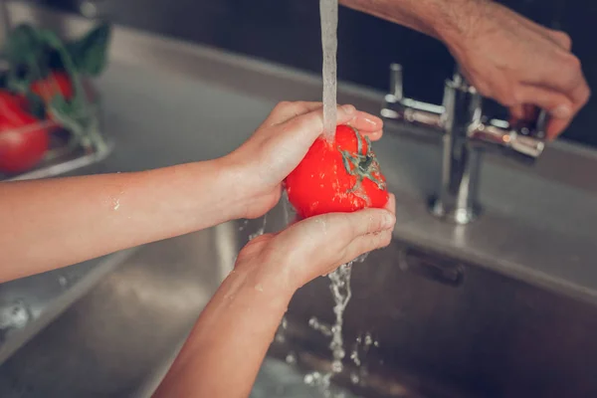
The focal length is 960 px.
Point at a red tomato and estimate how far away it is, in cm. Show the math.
Pixel: (337, 176)
Endpoints: (289, 195), (377, 161)
Span in pixels = sqrt((377 - 289)^2 + (195 - 161)^2) = 94 px
Actual span: about 7.5 cm
Depth = focal length * actual span / span in pixels = 960 * 7.5 / 94 = 76.6 cm
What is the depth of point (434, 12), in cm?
78.3
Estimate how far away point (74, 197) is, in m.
0.744
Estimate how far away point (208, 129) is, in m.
1.100
